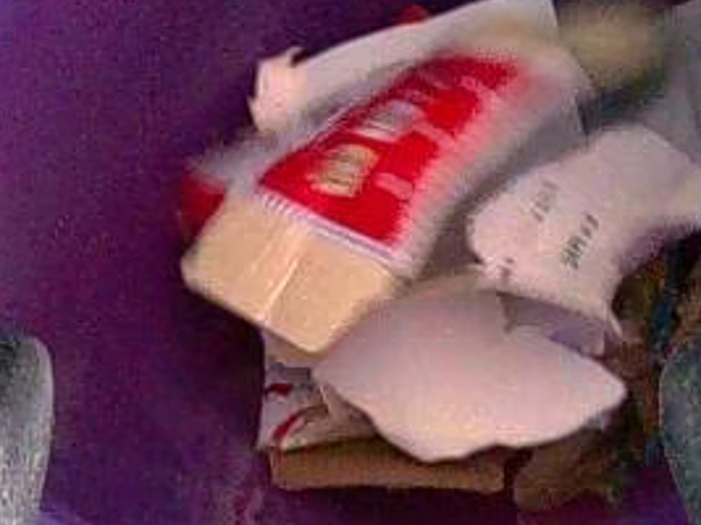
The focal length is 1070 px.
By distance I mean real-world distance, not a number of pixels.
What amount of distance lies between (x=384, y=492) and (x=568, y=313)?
8.4 cm

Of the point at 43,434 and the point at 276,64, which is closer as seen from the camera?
the point at 43,434

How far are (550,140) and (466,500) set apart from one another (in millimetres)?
130

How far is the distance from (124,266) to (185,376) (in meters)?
0.042

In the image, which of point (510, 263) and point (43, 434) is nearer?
point (43, 434)

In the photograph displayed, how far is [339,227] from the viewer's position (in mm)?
353

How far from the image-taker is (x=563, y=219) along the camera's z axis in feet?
1.189

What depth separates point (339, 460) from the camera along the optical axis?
349 millimetres

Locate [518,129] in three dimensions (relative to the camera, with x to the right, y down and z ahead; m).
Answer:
(0.058, -0.046, 0.381)

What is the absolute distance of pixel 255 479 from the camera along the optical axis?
1.113ft

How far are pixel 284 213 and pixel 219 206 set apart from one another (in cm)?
3.1

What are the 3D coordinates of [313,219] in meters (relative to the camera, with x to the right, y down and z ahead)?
(-0.013, -0.014, 0.355)

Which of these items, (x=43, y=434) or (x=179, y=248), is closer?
(x=43, y=434)

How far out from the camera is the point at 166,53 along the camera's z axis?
1.220ft

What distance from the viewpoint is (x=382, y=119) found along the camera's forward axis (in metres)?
0.374

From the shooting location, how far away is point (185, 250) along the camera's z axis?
0.388 m

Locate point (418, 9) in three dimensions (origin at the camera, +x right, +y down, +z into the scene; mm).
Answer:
(26, -100, 429)

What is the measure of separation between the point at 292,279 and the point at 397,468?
0.070m

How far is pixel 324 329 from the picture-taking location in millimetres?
347

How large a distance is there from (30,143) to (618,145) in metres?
0.201

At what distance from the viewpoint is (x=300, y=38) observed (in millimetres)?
417
